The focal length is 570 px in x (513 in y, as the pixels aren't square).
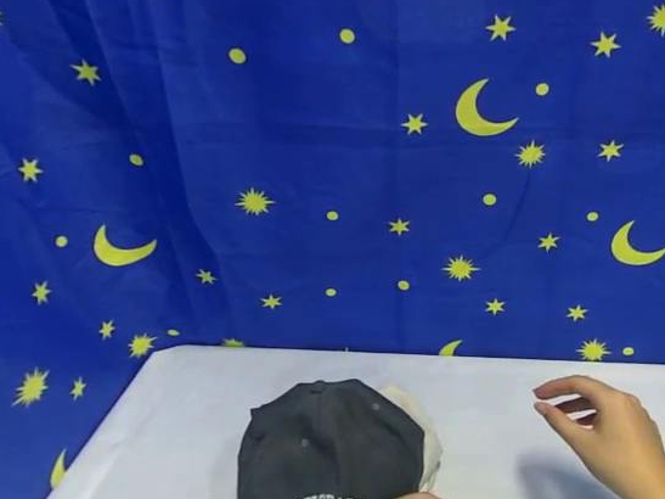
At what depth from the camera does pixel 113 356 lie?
31.05 inches

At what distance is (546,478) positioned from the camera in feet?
2.02

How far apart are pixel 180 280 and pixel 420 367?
341 mm

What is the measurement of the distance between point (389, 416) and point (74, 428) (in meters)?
0.36

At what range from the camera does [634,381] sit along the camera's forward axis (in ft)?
2.31

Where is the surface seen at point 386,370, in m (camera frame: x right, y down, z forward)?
(0.076, 0.183, 0.784)

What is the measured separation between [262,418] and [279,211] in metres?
0.26

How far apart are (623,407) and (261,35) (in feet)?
1.67

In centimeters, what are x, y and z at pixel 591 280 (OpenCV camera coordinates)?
(33.1, 4.5, 69.2)

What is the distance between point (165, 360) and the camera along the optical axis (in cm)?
84.7

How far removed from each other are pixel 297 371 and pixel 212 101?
1.325 ft

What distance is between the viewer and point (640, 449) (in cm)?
44.5

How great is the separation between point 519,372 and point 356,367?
227mm

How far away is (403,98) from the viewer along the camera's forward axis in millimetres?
592

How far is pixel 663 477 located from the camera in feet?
1.41

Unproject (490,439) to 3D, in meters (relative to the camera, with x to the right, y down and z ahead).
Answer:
(0.190, 0.257, 0.674)

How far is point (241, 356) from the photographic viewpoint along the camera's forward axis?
0.84 metres

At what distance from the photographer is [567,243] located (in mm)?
678
